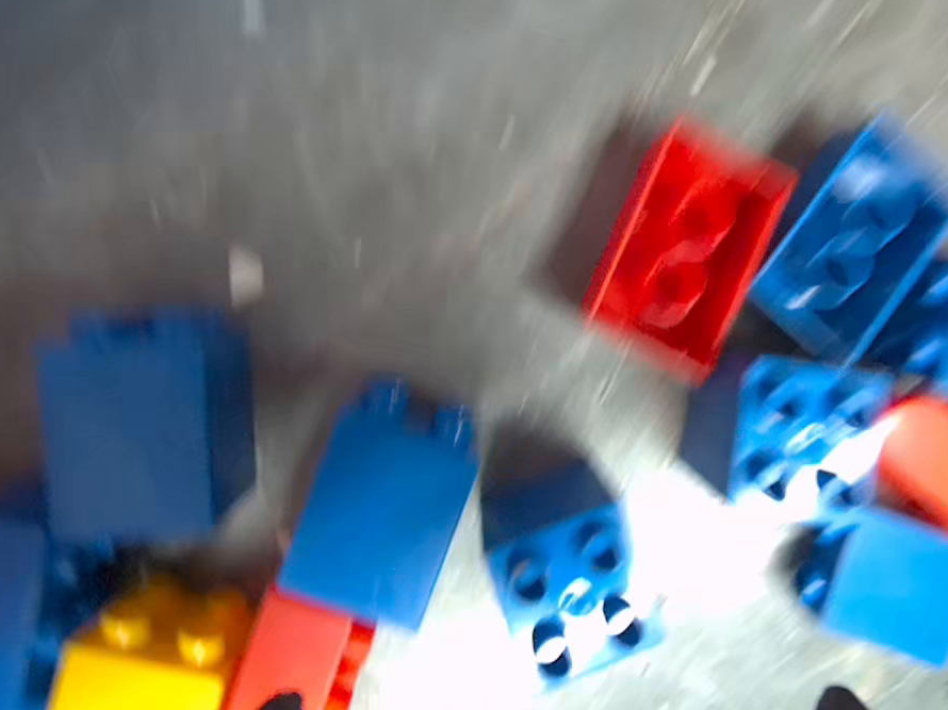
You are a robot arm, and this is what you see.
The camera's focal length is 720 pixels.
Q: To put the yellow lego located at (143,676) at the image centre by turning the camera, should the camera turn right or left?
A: left
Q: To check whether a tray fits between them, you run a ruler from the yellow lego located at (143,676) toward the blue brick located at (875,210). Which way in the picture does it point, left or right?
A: right
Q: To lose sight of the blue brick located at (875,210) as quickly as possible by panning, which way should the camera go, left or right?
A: left
